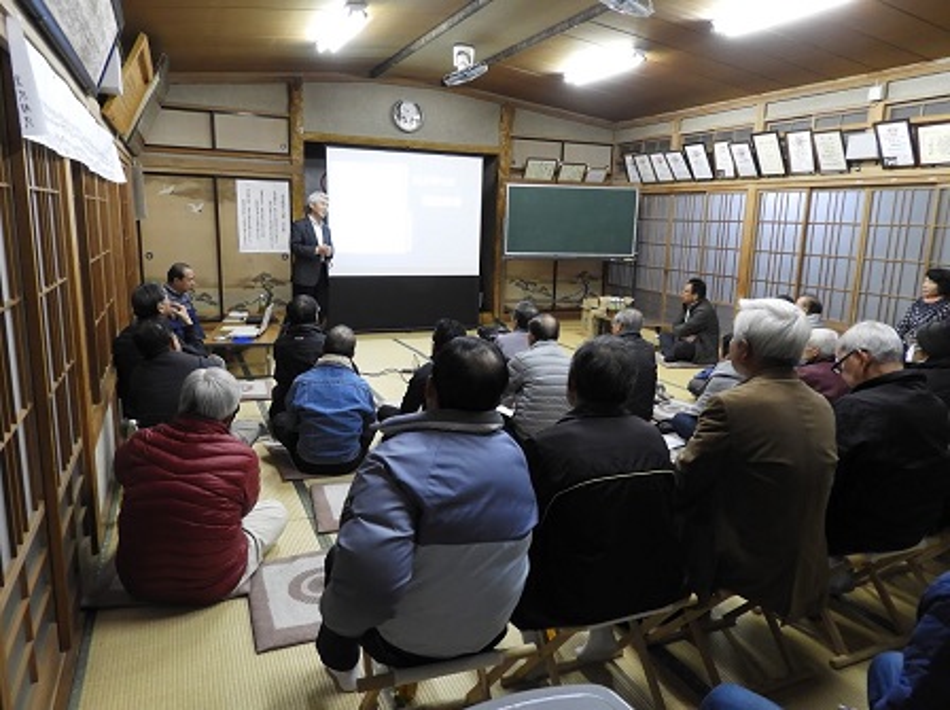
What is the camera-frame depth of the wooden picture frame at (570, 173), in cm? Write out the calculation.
Opposite edges: (558, 172), (586, 173)
Real size across the view ≈ 35.7 cm
Apparent size = √((586 − 558)² + (173 − 172)²) = 28 px
Focal length ≈ 660 px
Distance = focal length × real size / apparent size = 660 × 35.7 / 28 = 841.5 cm
